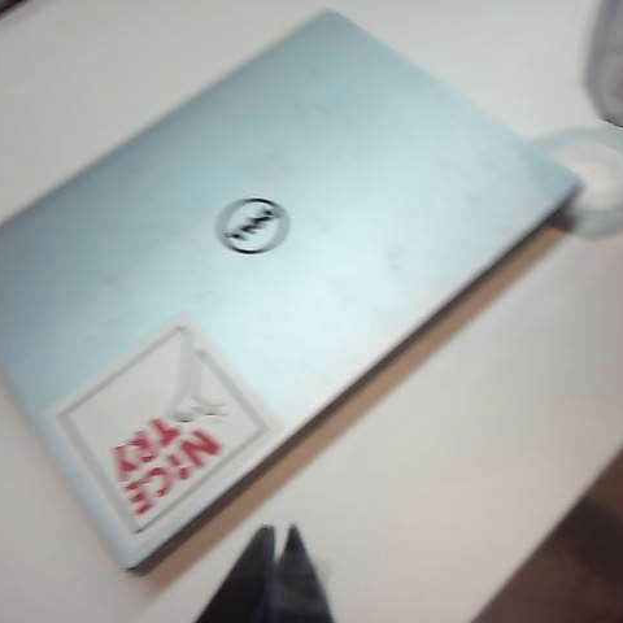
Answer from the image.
1. Measure the laptop at pixel <186, 301> for me, longest side.
(A) 31.8cm
(B) 62.6cm
A
